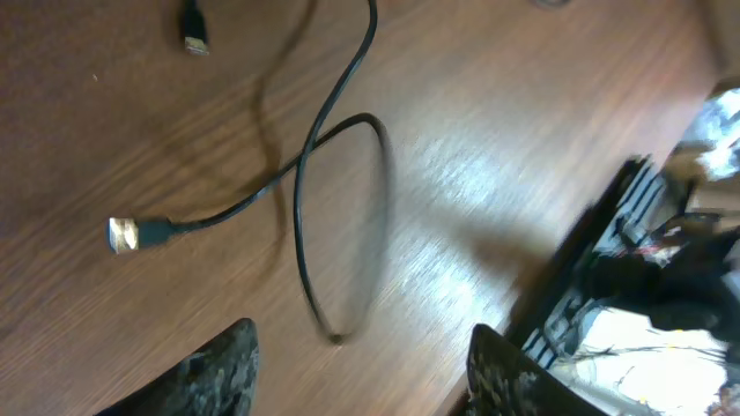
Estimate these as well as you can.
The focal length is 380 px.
[INFO] sideways move to the small plug at (132,235): 15.1 centimeters left
[INFO] the small plug at (132,235) along-axis offset from fingertips: 13.4 centimeters
